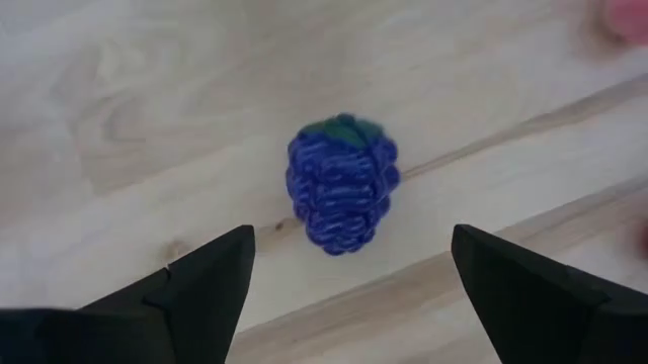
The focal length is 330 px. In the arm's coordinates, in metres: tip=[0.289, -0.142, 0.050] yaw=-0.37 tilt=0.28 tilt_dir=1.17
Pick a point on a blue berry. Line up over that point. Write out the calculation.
Blue berry: at (343, 182)
Going straight down, the gripper lands at: (351, 226)
Gap right in the picture ≈ -0.004 m
Gap up in the picture ≈ 0.019 m
Picture right, in the arm's axes = (cos(yaw), sin(yaw)) = (cos(-0.37), sin(-0.37)) = (0.932, -0.362)
Picture up, in the arm's axes = (-sin(yaw), cos(yaw)) = (0.362, 0.932)
Move = gap right * picture right + gap up * picture up = -0.004 * (0.932, -0.362) + 0.019 * (0.362, 0.932) = (0.003, 0.019) m
New position = tip + move = (0.289, -0.142) + (0.003, 0.019) = (0.292, -0.123) m
Distance to move = sqrt(0.003^2 + 0.019^2) = 0.019 m
Lined up already (within 0.02 m)? 0.019 < 0.02, so yes
